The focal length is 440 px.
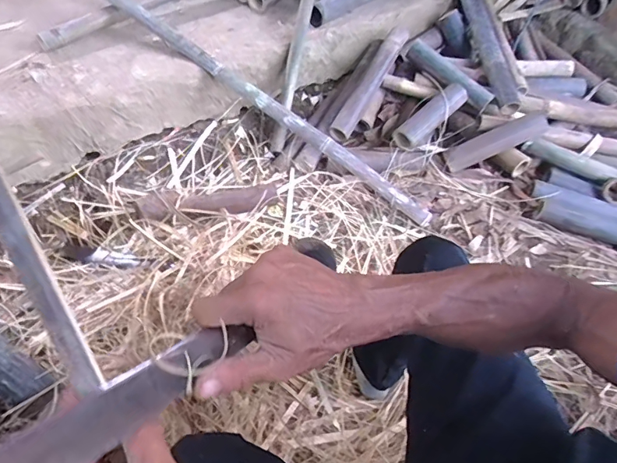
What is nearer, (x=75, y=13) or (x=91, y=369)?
(x=91, y=369)

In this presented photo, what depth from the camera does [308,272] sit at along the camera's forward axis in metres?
0.355

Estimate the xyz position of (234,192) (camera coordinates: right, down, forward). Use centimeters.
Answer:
(-22.2, -11.8, 131.5)

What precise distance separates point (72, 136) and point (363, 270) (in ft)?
3.014

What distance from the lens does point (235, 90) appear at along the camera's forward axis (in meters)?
1.417

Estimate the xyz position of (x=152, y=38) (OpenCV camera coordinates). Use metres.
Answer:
(-0.509, -0.629, 1.436)

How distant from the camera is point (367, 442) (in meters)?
0.925

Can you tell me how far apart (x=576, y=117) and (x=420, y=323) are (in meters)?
1.583

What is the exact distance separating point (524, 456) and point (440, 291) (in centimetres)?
26.8

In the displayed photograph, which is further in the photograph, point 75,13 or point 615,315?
point 75,13

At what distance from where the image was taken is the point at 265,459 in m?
0.577

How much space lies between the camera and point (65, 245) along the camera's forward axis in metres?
1.233

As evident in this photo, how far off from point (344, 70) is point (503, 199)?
0.725 m

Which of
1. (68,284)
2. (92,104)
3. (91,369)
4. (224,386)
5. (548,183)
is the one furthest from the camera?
(548,183)

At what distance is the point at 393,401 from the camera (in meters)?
0.985

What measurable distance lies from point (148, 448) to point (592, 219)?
58.06 inches

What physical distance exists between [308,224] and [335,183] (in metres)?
0.194

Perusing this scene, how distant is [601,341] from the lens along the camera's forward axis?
0.341m

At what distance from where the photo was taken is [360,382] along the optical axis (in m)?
1.019

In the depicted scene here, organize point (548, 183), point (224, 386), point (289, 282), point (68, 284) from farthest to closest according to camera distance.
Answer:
1. point (548, 183)
2. point (68, 284)
3. point (289, 282)
4. point (224, 386)

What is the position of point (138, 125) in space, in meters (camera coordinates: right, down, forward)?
(-0.527, -0.327, 1.363)

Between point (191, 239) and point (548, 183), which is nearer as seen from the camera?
point (191, 239)

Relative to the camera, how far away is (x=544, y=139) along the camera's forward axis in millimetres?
1462
